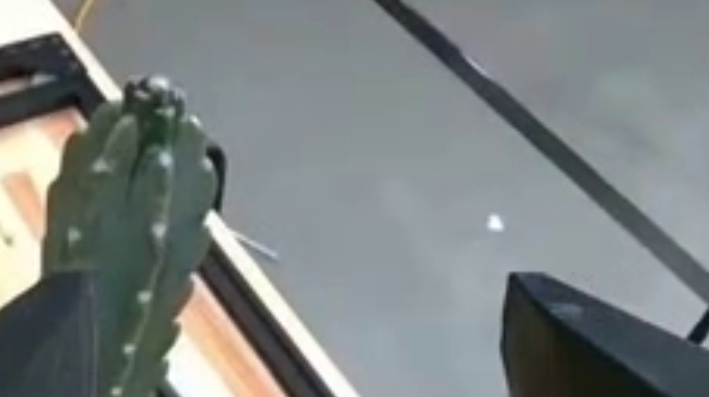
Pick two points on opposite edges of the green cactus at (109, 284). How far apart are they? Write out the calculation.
True size ≈ 5.8 cm
Edge pixels: (43, 262), (182, 309)
Apparent size = √((182 - 43)² + (309 - 262)²) = 147 px
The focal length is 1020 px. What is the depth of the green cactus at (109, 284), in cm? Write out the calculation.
Depth = focal length × true size / apparent size = 1020 × 5.8 / 147 = 40.2 cm
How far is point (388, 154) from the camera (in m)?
2.179
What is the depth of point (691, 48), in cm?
263.3
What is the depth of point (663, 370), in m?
0.079
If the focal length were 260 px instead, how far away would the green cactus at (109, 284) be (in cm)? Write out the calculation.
Depth = focal length × true size / apparent size = 260 × 5.8 / 147 = 10.3 cm
